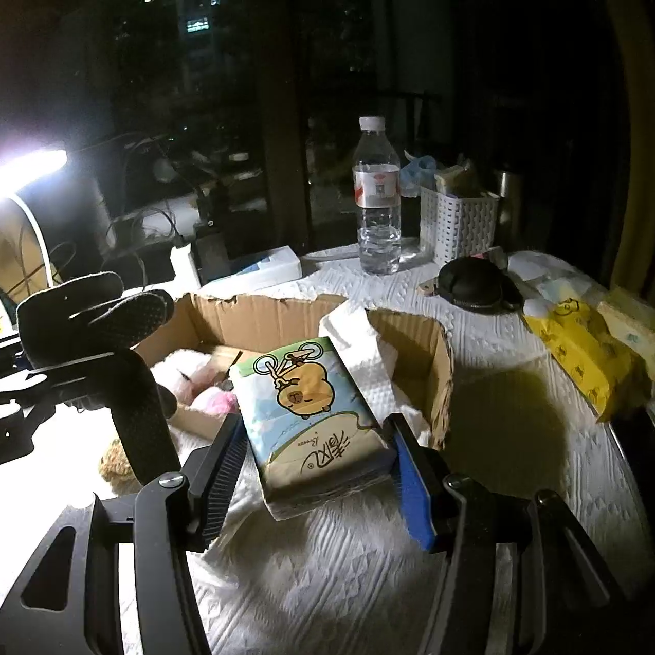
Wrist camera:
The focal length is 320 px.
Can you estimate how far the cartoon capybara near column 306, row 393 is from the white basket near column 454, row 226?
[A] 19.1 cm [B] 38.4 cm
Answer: B
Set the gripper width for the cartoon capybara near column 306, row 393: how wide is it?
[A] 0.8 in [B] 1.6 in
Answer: A
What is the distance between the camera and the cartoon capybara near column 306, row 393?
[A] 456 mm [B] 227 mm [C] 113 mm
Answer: C
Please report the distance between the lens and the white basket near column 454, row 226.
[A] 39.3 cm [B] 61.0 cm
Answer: A
